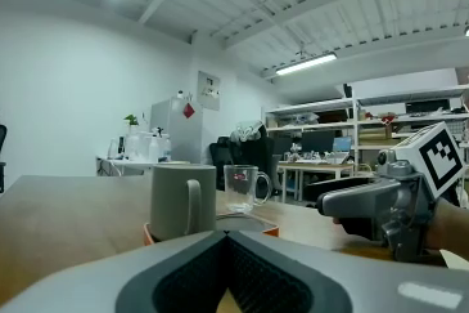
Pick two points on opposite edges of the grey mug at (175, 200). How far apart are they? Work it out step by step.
True size ≈ 7.5 cm
Edge pixels: (150, 200), (215, 200)
Size in the image = 215 - 150 = 65 px
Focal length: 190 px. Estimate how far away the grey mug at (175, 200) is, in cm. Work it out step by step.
Depth = focal length * true size / size in the image = 190 * 7.5 / 65 = 21.9 cm
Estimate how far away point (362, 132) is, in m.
2.933
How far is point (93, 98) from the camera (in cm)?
217.2
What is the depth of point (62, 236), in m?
0.221
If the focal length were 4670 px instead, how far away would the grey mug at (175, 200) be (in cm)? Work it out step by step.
Depth = focal length * true size / size in the image = 4670 * 7.5 / 65 = 538.8 cm
